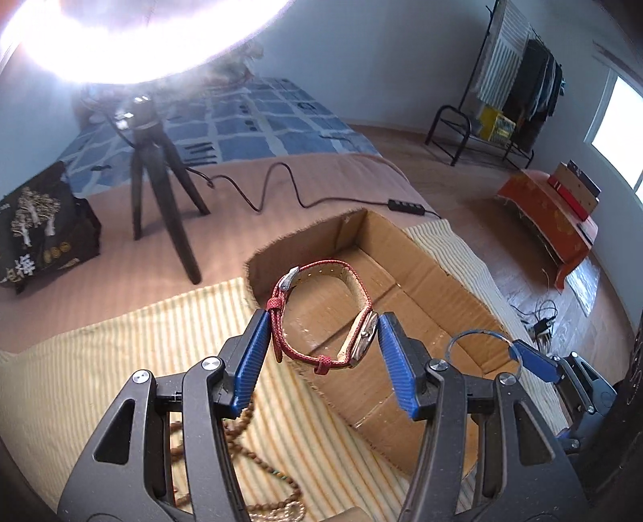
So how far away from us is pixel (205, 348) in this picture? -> around 0.206 meters
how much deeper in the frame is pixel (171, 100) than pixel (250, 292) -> around 0.499 meters
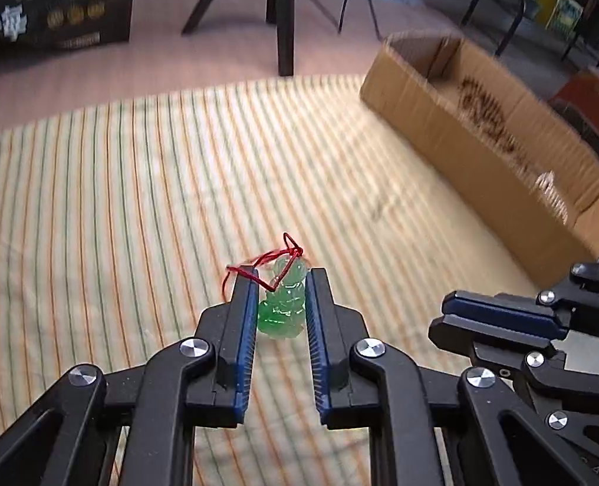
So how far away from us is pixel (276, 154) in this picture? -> around 0.257 meters
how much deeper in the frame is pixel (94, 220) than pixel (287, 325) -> around 0.058 meters
